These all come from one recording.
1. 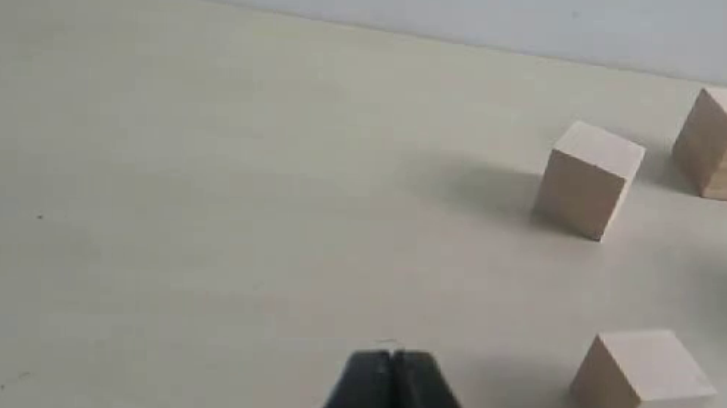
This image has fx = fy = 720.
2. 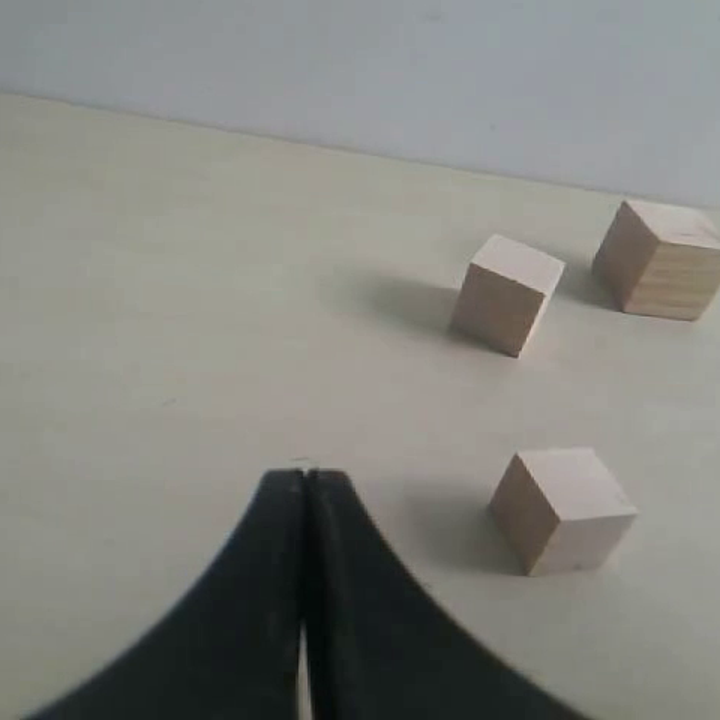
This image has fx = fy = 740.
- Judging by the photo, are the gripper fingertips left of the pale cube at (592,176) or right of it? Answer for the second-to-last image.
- left
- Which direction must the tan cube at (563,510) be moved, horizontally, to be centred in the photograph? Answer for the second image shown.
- left
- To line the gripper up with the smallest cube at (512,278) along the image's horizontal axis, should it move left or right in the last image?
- right
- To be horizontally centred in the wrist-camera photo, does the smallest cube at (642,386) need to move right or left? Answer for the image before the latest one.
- left
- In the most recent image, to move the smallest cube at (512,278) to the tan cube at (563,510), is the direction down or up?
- down
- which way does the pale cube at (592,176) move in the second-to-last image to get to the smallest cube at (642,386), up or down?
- down
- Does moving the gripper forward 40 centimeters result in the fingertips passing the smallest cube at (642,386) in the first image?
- yep
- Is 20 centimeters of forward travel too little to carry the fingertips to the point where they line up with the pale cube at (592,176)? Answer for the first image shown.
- yep
